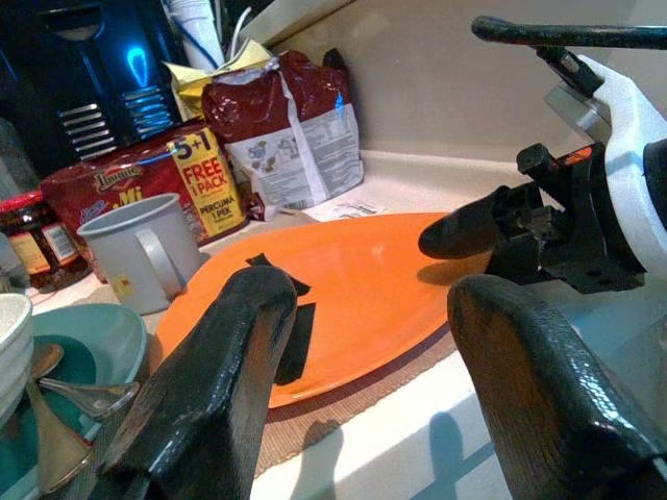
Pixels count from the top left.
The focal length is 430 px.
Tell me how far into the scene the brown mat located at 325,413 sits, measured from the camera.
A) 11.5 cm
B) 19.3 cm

B

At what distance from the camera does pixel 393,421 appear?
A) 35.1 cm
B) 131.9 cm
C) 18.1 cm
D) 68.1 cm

C

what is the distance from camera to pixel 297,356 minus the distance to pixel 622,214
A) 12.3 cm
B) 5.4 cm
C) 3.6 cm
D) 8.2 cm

D

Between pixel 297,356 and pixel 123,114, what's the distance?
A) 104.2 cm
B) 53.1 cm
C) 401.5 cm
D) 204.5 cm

B

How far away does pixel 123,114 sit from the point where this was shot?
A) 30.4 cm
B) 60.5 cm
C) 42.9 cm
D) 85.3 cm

B

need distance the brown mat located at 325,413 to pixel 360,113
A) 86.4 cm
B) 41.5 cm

B

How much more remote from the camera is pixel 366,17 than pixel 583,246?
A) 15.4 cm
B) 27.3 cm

B

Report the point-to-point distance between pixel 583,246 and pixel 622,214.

1.9 cm

